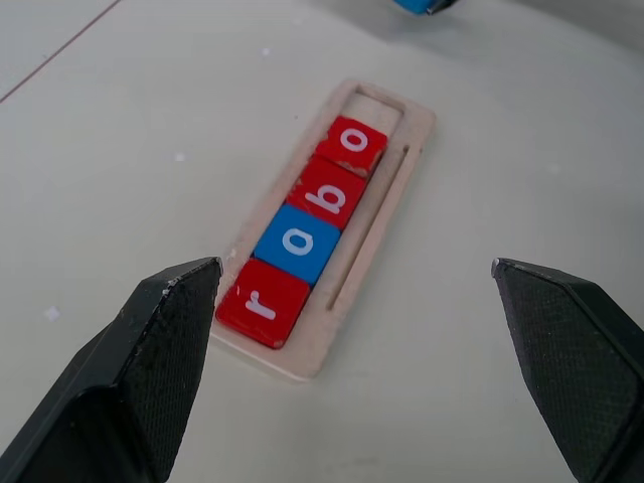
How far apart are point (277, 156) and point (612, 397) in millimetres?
188

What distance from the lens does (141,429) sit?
6.1cm

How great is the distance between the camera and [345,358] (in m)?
0.176

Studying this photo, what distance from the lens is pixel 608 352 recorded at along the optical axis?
0.062m

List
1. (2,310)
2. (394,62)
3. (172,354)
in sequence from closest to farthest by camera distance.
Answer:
(172,354) → (2,310) → (394,62)

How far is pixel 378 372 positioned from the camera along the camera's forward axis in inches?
6.86

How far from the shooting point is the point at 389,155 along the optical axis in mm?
225

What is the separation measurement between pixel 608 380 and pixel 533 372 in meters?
0.023

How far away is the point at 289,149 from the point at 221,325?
106 millimetres

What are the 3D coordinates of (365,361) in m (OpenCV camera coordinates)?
(0.019, 0.053, 0.176)

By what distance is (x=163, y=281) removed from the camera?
0.247 ft

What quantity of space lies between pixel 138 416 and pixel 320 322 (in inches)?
4.75

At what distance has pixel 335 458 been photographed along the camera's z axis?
0.510ft

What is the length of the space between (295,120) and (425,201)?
0.089 m

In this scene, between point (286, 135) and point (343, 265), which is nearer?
point (343, 265)

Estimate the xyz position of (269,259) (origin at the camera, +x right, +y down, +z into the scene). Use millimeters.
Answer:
(-24, 7, 182)

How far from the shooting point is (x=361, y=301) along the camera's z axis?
0.189 m

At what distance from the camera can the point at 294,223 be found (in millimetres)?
191

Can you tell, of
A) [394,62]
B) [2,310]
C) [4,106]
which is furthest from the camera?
[394,62]

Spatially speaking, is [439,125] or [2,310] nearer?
[2,310]

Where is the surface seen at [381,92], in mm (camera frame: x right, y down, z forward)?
(37, -93, 243)

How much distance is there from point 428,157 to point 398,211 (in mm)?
43
